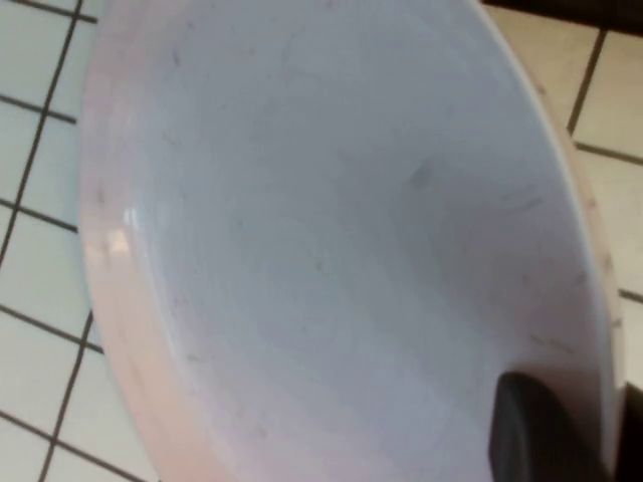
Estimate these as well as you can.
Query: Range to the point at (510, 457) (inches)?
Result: It's about 3.9 inches away.
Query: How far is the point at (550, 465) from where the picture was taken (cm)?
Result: About 8.2 centimeters from the camera.
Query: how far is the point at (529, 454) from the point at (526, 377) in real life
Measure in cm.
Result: They're about 2.8 centimeters apart.
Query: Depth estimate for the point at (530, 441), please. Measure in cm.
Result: Around 8.8 centimeters.
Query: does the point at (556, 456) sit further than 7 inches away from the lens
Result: no
